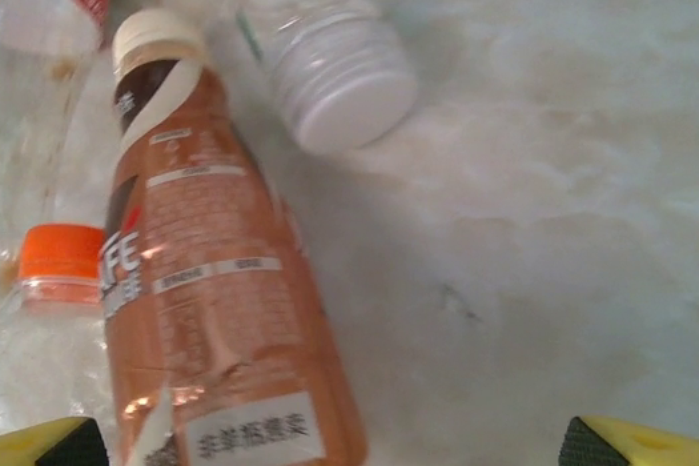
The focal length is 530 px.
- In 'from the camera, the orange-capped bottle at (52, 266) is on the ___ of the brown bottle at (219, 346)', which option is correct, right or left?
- left
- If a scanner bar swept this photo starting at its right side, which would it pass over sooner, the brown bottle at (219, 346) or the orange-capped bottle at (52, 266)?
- the brown bottle
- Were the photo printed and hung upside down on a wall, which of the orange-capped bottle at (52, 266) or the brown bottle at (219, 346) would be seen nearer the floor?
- the orange-capped bottle
